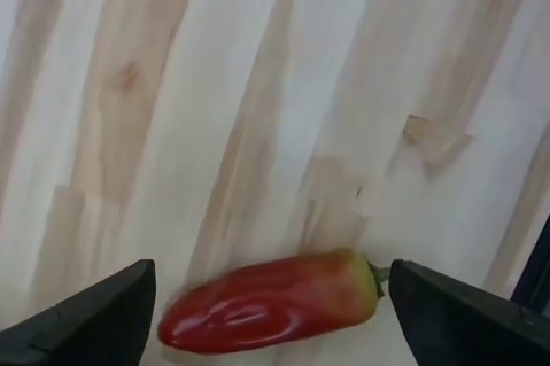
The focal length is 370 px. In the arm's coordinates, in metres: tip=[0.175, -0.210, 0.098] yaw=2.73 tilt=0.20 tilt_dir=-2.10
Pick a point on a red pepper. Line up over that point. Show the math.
Red pepper: at (292, 298)
Spot straight below the gripper: (254, 216)
Offset right in the image: about 0.018 m
Offset up in the image: about -0.038 m
Image right, in the arm's axes = (cos(yaw), sin(yaw)) = (cos(2.73), sin(2.73)) = (-0.916, 0.400)
Image up, in the arm's axes = (-sin(yaw), cos(yaw)) = (-0.400, -0.916)
Move = offset right * image right + offset up * image up = 0.018 * (-0.916, 0.400) + (-0.038) * (-0.400, -0.916) = (-0.001, 0.042) m
Target = tip + move = (0.175, -0.210) + (-0.001, 0.042) = (0.174, -0.168) m
Length of the move = sqrt((-0.001)^2 + 0.042^2) = 0.042 m
Lined up before the move (within 0.02 m)? 0.042 >= 0.02, so no
